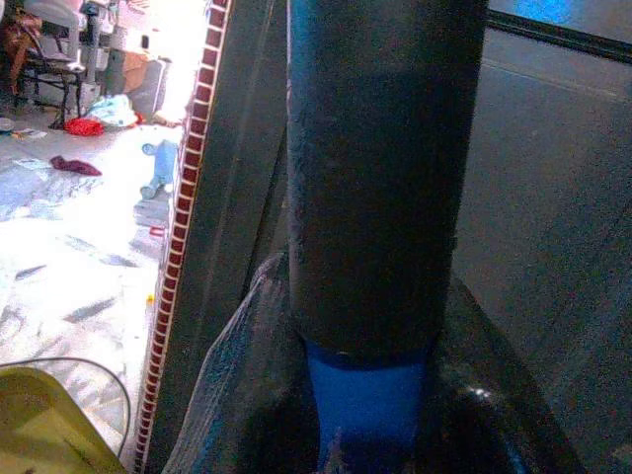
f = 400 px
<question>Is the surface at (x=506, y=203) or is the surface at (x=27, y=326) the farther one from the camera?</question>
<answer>surface at (x=27, y=326)</answer>
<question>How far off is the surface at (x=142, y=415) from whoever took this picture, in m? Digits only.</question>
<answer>0.569</answer>
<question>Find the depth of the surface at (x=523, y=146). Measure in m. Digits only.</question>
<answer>0.341</answer>
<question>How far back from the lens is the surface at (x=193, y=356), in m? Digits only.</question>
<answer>0.511</answer>
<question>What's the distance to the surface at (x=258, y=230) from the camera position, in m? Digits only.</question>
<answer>0.437</answer>
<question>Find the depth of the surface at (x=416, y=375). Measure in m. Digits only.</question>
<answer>0.063</answer>
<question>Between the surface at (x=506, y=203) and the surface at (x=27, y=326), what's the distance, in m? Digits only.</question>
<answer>1.126</answer>
